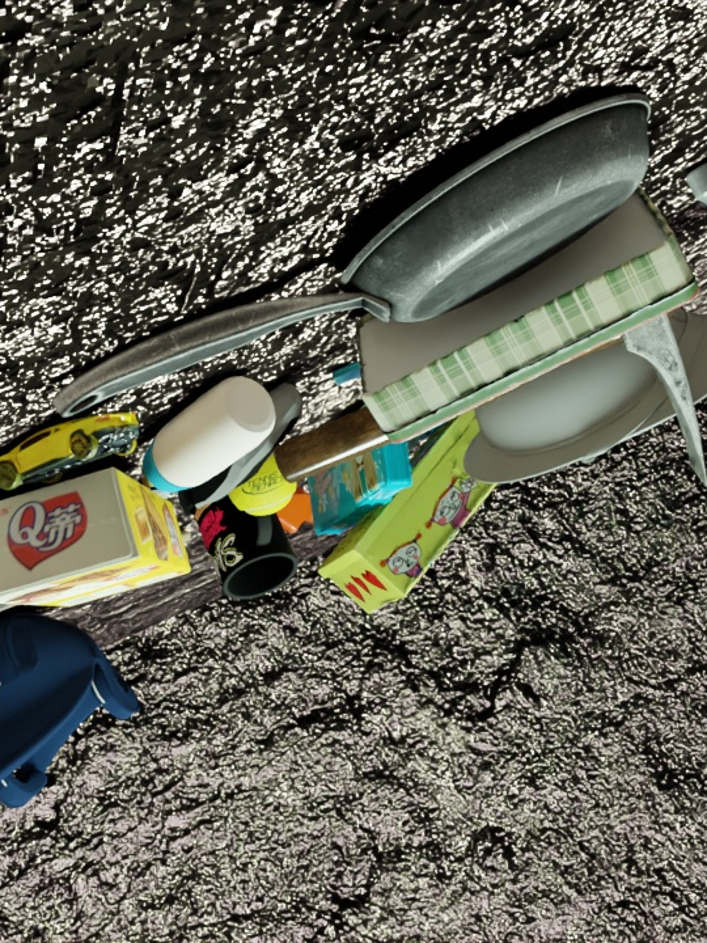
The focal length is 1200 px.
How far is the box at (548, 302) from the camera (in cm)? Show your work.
Endpoints: (361, 397), (679, 247)
Actual size: about 21.8 cm
Size in pixels = sqrt((679 - 361)^2 + (397 - 247)^2) = 352 px
Distance from the camera = focal length * actual size / size in pixels = 1200 * 21.8 / 352 = 74.3 cm
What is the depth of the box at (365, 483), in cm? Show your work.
Endpoints: (311, 511), (413, 459)
Actual size: about 11.7 cm
Size in pixels = sqrt((413 - 311)^2 + (511 - 459)^2) = 114 px
Distance from the camera = focal length * actual size / size in pixels = 1200 * 11.7 / 114 = 123.2 cm
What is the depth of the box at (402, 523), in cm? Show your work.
Endpoints: (477, 421), (329, 580)
Actual size: about 22.5 cm
Size in pixels = sqrt((477 - 329)^2 + (580 - 421)^2) = 217 px
Distance from the camera = focal length * actual size / size in pixels = 1200 * 22.5 / 217 = 124.4 cm
